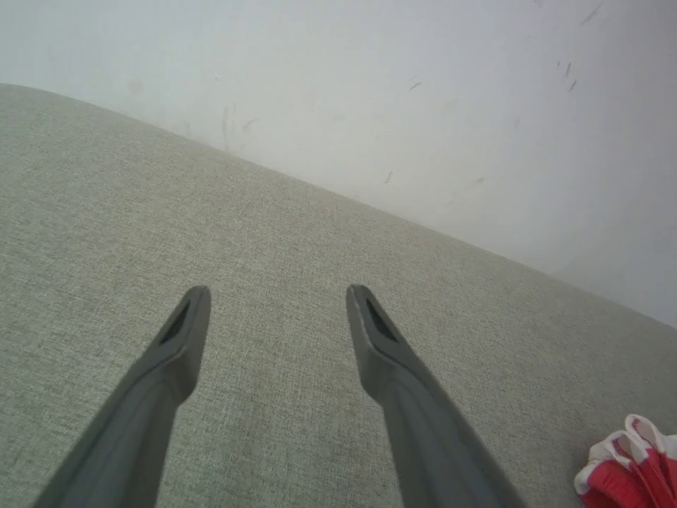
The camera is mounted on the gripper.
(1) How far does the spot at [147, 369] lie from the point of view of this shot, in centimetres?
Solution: 7.1 cm
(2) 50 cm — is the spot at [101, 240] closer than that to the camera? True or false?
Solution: true
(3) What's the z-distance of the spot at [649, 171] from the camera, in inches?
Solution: 20.7 in
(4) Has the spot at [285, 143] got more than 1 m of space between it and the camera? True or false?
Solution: false
